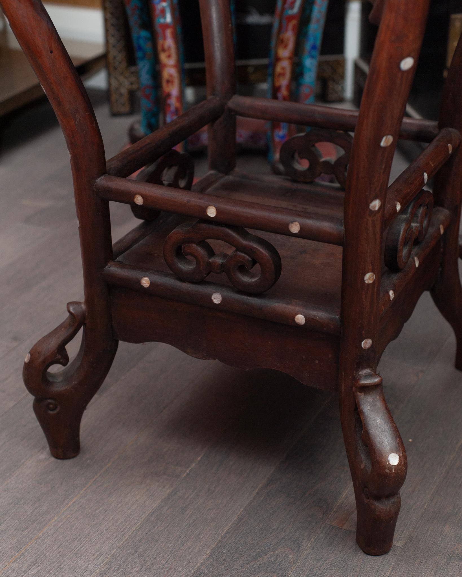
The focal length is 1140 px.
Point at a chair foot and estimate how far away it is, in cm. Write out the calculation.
Position in the image: (373, 461)
Edge pixels: (364, 373), (382, 553)
Apparent span = sqrt((382 - 364)^2 + (553 - 373)^2) = 181 px
Actual span: about 18.2 cm
Depth = focal length * actual span / apparent span = 1140 * 18.2 / 181 = 114.6 cm
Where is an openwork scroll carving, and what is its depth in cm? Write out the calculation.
Position in the image: (222, 261)
Edge pixels: (164, 242), (280, 269)
Apparent span = sqrt((280 - 164)^2 + (269 - 242)^2) = 119 px
Actual span: about 12.0 cm
Depth = focal length * actual span / apparent span = 1140 * 12.0 / 119 = 115.0 cm
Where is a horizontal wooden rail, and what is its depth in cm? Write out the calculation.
Position in the image: (223, 209)
Edge pixels: (94, 185), (342, 232)
Apparent span = sqrt((342 - 94)^2 + (232 - 185)^2) = 252 px
Actual span: about 24.9 cm
Depth = focal length * actual span / apparent span = 1140 * 24.9 / 252 = 112.6 cm
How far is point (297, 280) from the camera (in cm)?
120.7
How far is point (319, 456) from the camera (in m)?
1.339
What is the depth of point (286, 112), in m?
1.344
